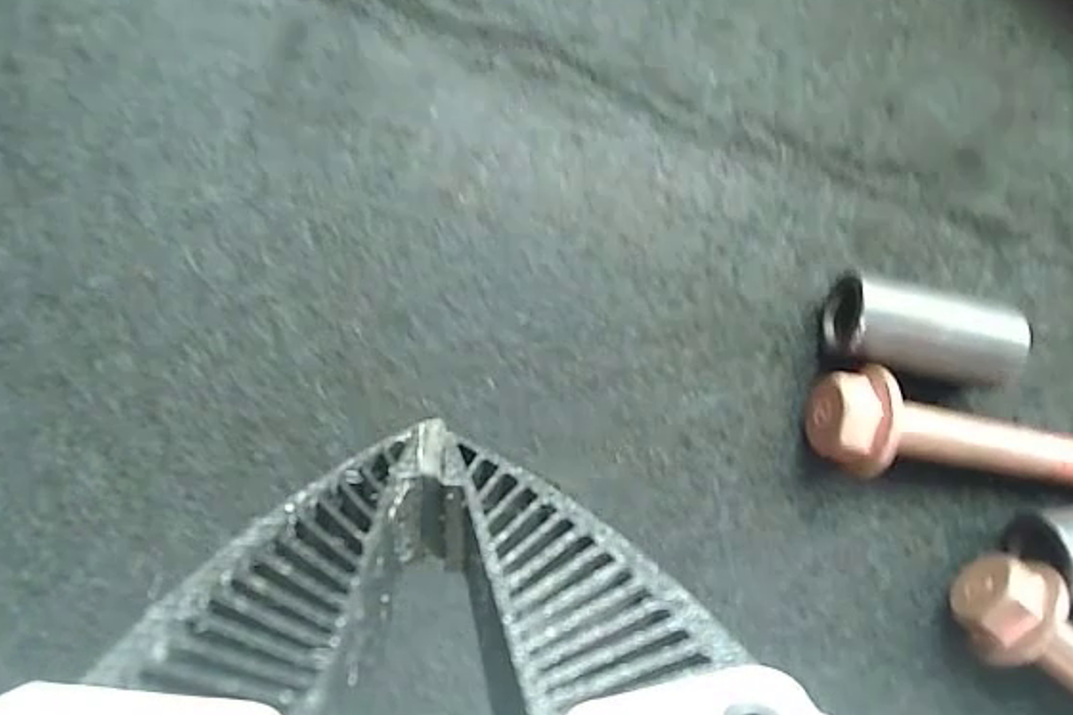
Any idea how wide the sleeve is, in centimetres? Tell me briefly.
I'd estimate 1.8 centimetres.
